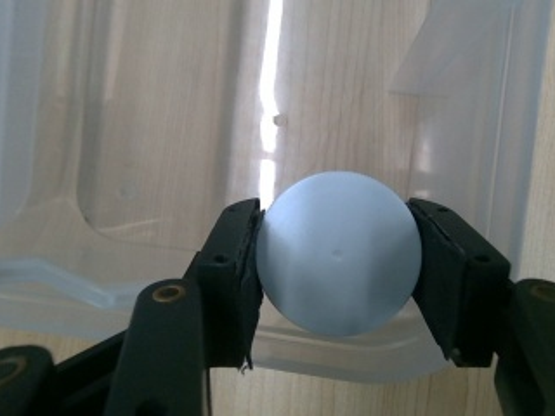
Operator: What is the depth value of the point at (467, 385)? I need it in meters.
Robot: ~0.185 m
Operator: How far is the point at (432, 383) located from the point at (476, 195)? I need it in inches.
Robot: ~3.9 in
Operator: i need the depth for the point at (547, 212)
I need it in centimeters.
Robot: ~17.6 cm
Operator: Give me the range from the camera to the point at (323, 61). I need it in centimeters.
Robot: ~18.8 cm
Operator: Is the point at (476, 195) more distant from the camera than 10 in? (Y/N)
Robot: N
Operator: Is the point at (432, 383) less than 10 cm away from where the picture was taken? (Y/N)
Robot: N
